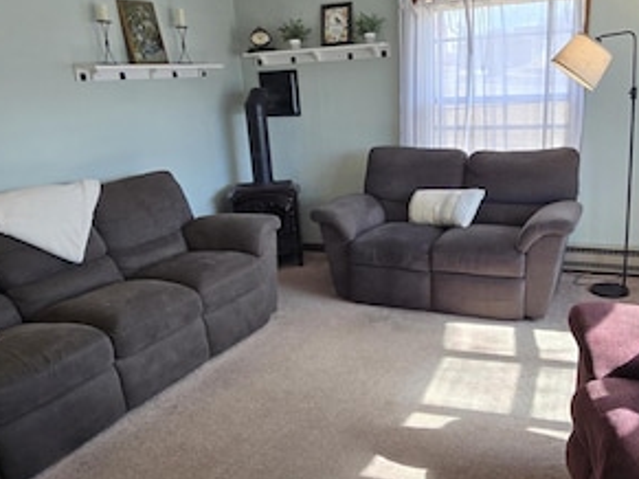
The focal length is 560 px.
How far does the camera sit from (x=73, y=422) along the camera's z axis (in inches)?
94.5

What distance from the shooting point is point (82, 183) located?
3.37 metres

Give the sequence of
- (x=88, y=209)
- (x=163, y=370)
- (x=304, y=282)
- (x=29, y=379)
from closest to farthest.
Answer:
1. (x=29, y=379)
2. (x=163, y=370)
3. (x=88, y=209)
4. (x=304, y=282)

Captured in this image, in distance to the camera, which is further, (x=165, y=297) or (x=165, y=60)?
(x=165, y=60)

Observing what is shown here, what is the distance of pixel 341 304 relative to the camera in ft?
12.5

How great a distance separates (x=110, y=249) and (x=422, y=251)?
6.00ft

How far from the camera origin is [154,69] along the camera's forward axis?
4.02 metres

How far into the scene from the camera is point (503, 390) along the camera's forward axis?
8.25ft

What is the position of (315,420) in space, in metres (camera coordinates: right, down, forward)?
(0.00, 0.82, 2.45)

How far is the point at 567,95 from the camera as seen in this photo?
12.2 ft

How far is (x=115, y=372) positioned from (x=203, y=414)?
1.39 ft

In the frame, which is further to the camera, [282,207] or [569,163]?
[282,207]

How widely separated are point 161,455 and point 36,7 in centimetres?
268

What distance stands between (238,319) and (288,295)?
839 mm

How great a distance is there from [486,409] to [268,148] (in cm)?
303

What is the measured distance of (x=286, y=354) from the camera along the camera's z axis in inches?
123

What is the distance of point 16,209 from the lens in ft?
10.1

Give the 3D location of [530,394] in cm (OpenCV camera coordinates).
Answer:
(99, 73, 245)

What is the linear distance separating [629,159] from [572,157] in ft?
1.44

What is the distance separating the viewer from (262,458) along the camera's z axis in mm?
2234

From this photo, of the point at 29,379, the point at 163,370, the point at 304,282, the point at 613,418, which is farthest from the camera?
the point at 304,282

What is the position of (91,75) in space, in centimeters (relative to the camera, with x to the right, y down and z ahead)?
(-136, -97, 377)

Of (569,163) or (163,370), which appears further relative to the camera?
(569,163)
